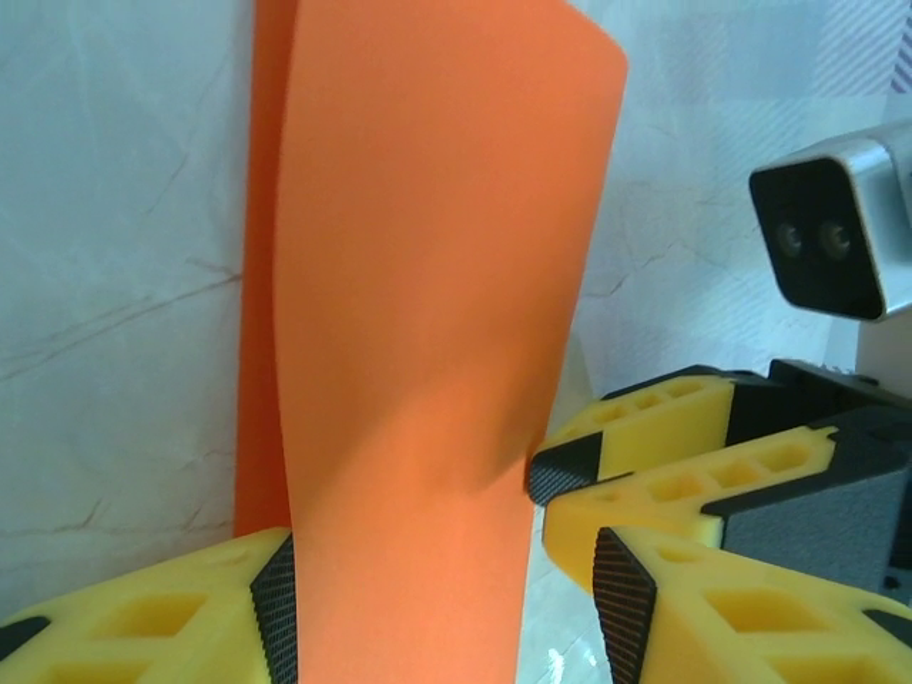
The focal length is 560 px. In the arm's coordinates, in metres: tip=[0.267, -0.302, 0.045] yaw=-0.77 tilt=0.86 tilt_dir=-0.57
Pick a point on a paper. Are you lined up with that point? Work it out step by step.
Paper: at (429, 358)
Where the gripper would land if lowered straight down: (351, 498)
Error right in the image ≈ 0.022 m
Error up in the image ≈ 0.024 m
Image right, in the arm's axes = (cos(yaw), sin(yaw)) = (cos(-0.77), sin(-0.77)) = (0.718, -0.696)
Image up, in the arm's axes = (-sin(yaw), cos(yaw)) = (0.696, 0.718)
Move = error right × image right + error up × image up = 0.022 × (0.718, -0.696) + 0.024 × (0.696, 0.718) = (0.033, 0.002) m
New position = tip + move = (0.267, -0.302) + (0.033, 0.002) = (0.300, -0.300) m
Length of the move = √(0.033² + 0.002²) = 0.033 m
Lined up (within 0.02 m)? 0.033 ≥ 0.02, so no
